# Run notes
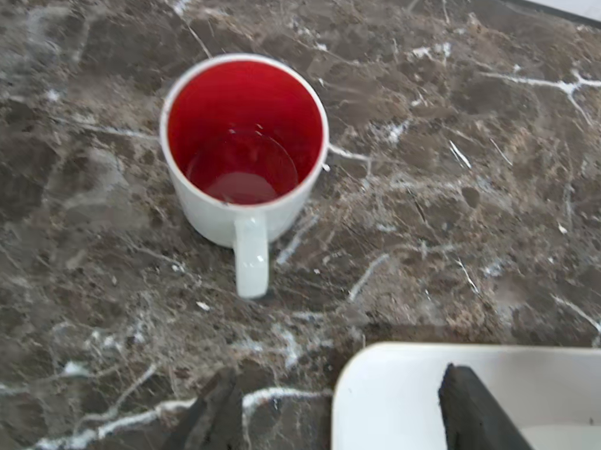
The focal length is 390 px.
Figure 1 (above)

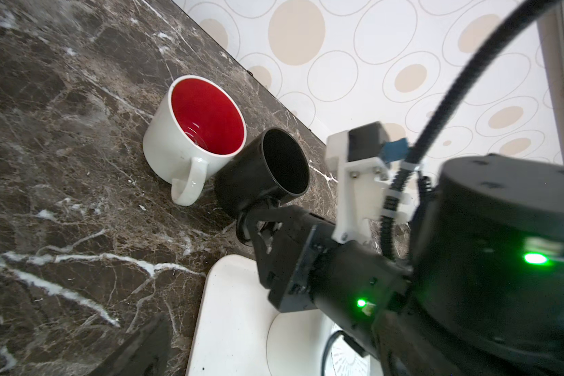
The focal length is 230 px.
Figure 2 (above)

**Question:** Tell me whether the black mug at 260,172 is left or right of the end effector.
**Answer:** left

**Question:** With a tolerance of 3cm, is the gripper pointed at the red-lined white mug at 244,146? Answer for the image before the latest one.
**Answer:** No

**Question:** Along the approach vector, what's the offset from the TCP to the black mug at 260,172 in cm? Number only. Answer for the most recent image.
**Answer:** 15.8

